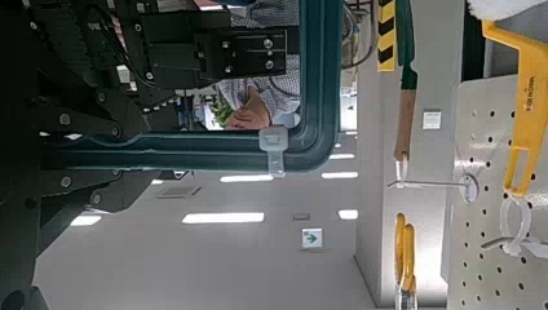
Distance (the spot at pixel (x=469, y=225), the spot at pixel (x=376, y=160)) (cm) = 187
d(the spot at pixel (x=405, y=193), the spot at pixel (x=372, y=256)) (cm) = 68
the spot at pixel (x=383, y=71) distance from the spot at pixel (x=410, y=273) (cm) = 188
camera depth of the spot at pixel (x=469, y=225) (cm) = 36
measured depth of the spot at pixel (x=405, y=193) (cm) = 206
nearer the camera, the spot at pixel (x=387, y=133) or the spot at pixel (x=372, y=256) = spot at pixel (x=387, y=133)
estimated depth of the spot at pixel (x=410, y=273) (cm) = 35
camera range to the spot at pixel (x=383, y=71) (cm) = 197
